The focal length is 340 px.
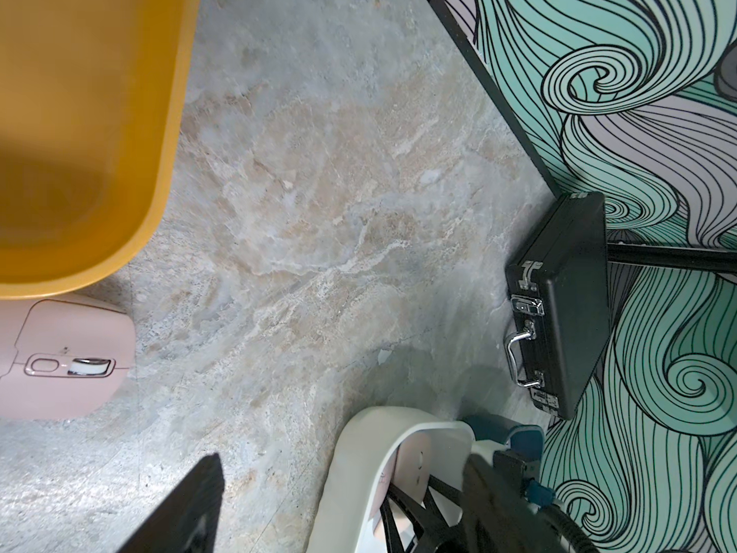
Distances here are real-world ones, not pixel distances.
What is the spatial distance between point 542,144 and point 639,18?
20.5 centimetres

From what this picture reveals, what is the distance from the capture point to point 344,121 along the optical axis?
277 mm

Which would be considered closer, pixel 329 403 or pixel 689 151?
pixel 329 403

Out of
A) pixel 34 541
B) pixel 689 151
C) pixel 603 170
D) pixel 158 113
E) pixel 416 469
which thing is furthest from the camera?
pixel 603 170

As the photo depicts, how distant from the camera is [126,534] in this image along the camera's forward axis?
0.679 feet

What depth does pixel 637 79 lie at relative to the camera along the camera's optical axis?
401 mm

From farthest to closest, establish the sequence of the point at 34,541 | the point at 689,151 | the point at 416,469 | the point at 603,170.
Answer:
the point at 603,170
the point at 689,151
the point at 416,469
the point at 34,541

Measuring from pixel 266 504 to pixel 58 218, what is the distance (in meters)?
0.247

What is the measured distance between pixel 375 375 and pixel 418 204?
16.9 cm

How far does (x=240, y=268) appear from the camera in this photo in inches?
9.20

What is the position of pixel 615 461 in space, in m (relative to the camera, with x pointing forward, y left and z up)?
(0.710, -0.479, -0.337)

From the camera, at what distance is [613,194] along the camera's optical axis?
2.045ft

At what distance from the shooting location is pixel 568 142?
52.8 cm

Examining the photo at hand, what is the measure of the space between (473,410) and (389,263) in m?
0.280

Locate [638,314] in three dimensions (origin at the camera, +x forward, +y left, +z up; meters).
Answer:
(0.739, -0.543, -0.071)

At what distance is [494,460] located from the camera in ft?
0.951

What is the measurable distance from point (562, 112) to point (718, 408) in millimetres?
561

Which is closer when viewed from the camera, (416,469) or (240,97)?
(240,97)

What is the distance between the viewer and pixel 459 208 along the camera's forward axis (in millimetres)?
406

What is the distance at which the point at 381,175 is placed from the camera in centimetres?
31.3

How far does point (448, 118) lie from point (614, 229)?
56.4 cm

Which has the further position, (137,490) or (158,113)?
(137,490)

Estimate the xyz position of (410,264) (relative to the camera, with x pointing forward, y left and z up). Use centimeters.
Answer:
(35.9, -4.1, 1.1)
